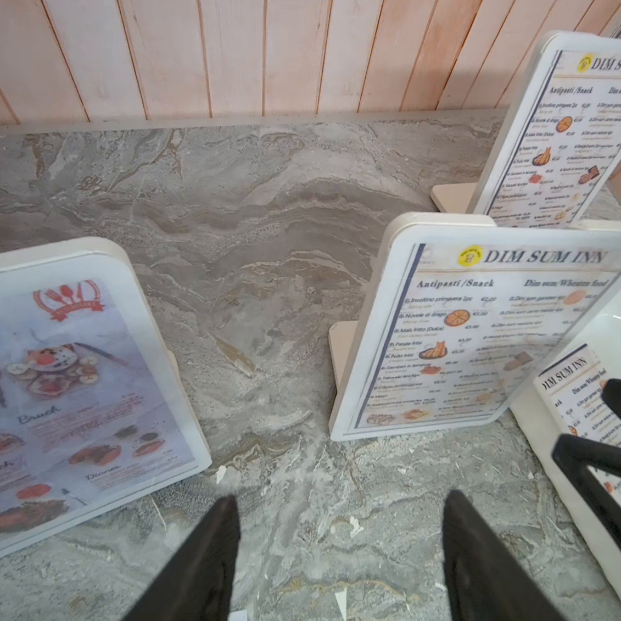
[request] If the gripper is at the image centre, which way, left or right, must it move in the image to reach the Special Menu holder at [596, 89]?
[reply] right
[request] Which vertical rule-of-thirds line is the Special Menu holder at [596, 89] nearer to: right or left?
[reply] right
